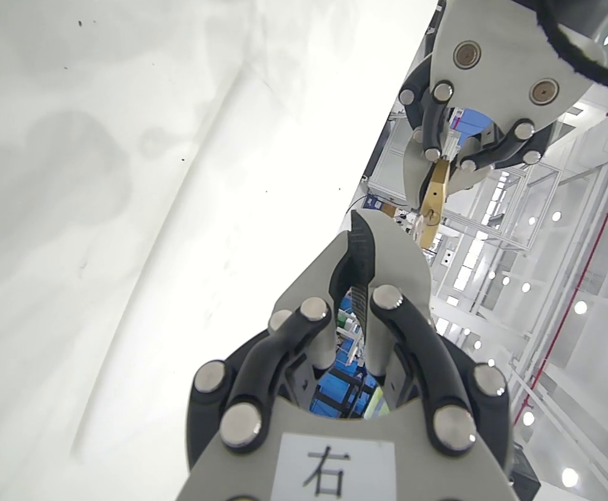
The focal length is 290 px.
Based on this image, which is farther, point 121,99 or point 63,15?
point 121,99

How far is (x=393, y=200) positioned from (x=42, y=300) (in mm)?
3702

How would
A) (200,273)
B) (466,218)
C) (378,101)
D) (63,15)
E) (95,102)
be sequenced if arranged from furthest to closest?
(466,218) → (378,101) → (200,273) → (95,102) → (63,15)

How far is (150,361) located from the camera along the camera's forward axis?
243mm

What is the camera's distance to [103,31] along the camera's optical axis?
118 millimetres

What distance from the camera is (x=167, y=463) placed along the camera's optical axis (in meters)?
0.349

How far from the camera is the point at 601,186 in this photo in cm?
515.9

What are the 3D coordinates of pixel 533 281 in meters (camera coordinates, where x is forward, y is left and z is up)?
(6.333, -5.607, -0.800)

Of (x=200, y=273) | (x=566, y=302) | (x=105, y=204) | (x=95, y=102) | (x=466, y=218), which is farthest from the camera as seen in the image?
(x=566, y=302)

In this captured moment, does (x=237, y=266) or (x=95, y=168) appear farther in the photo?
(x=237, y=266)

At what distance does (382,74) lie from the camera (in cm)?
40.0

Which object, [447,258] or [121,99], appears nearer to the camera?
[121,99]

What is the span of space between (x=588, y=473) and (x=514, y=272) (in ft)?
14.058

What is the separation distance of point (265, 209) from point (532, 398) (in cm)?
782.5

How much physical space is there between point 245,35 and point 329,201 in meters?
0.282

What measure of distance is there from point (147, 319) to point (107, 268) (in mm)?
59

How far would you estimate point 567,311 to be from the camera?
5.373 meters

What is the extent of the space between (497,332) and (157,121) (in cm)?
788.4

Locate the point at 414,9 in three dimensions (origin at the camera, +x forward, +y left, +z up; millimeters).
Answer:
(392, -170, 373)

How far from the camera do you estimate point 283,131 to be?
0.256 meters

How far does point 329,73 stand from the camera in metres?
0.276

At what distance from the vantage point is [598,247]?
16.941 feet

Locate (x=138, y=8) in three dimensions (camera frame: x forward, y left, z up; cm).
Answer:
(12.3, 7.6, 10.9)
